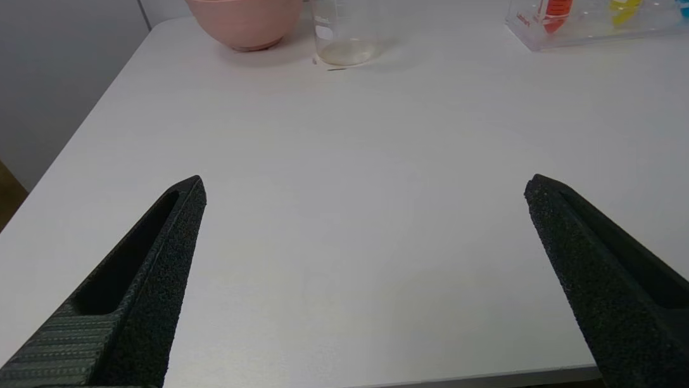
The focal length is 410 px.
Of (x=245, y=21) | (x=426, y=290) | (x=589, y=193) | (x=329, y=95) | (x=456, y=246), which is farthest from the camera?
(x=245, y=21)

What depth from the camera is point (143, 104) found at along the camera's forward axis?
0.43 meters

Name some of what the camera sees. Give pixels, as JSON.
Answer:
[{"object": "beaker", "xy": [343, 22]}]

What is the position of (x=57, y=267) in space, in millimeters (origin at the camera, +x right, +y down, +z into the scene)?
(-206, 52, 285)

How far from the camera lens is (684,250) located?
0.810ft

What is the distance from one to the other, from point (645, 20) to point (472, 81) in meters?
0.21

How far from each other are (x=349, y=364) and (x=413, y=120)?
22.4 cm

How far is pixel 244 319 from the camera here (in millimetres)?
241

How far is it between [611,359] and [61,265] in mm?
328

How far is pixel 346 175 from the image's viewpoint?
32.3 cm

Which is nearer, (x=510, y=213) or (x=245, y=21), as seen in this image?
(x=510, y=213)

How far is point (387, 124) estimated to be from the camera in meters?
0.37

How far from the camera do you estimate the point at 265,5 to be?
1.487 ft

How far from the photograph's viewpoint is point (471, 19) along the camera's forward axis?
49.9cm

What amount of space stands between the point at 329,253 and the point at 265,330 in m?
0.06

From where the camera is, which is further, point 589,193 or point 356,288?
point 589,193

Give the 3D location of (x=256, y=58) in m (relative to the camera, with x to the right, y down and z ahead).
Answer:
(-0.105, -0.160, 0.483)

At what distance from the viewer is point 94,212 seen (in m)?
0.32
